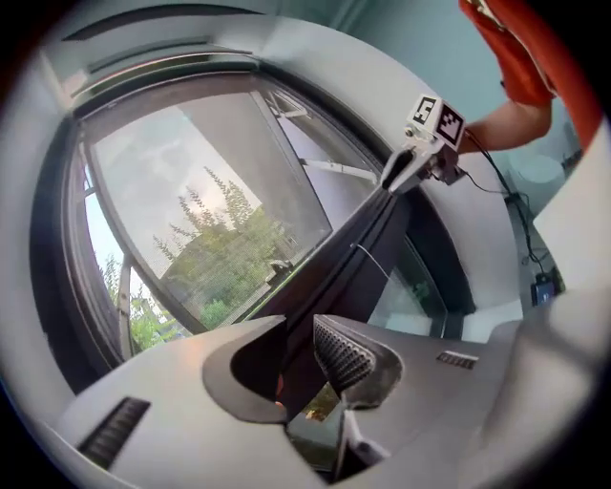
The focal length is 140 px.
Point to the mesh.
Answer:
(180, 191)

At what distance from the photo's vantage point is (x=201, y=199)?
0.38 m

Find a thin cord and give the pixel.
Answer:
(376, 263)

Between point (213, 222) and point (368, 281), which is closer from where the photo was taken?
point (368, 281)

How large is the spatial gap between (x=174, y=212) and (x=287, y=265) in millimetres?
416

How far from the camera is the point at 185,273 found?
350mm

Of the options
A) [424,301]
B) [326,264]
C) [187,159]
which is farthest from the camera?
[424,301]

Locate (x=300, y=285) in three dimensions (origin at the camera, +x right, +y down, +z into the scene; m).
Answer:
(-0.005, 0.047, 0.158)

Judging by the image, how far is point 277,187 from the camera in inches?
21.67

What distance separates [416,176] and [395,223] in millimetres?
125

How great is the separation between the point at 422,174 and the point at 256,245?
49.7 cm

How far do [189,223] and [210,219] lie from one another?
0.07m

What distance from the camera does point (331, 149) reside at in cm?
47.7

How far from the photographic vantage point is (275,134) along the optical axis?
52.3 centimetres

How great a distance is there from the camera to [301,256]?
58.8 cm

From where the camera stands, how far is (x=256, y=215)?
49.9cm

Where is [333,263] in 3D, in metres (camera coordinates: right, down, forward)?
(0.038, 0.026, 0.187)

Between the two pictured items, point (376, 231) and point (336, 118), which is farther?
point (336, 118)

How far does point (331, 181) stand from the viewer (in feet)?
1.86
